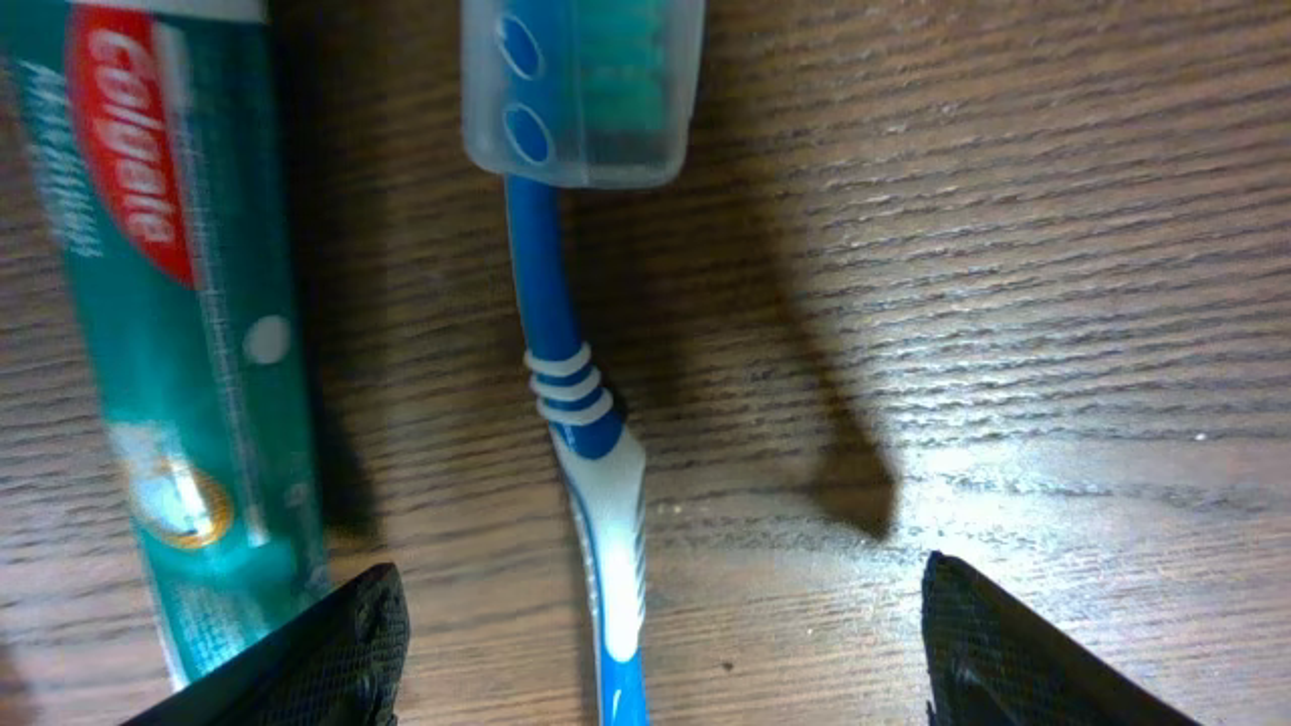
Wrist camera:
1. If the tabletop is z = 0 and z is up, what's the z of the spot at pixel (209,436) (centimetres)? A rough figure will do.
2cm
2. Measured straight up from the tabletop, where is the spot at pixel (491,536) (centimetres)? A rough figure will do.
0cm
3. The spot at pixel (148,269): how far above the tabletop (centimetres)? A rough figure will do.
2cm
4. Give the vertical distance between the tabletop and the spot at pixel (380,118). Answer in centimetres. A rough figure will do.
0cm
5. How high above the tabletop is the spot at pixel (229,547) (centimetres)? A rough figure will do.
2cm
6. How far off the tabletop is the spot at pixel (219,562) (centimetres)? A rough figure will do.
2cm
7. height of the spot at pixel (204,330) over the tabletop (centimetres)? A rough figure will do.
2cm
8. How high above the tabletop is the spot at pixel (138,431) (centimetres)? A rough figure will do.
2cm
